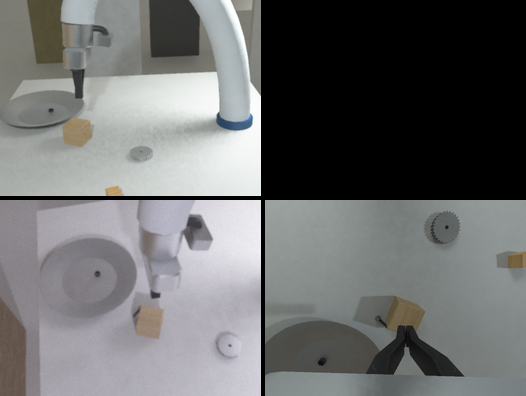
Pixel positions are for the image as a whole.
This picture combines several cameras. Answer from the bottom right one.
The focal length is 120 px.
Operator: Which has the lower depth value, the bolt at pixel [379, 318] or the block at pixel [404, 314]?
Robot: It's the block.
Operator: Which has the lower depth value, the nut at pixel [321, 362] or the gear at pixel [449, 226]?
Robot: It's the gear.
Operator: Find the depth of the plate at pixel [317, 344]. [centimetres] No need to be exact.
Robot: Around 23 cm.
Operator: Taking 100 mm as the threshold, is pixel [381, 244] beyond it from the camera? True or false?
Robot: true
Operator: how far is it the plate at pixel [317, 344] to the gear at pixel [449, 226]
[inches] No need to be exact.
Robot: Around 13 in, point to point.
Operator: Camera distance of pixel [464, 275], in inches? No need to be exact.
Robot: Looks like 9 in.
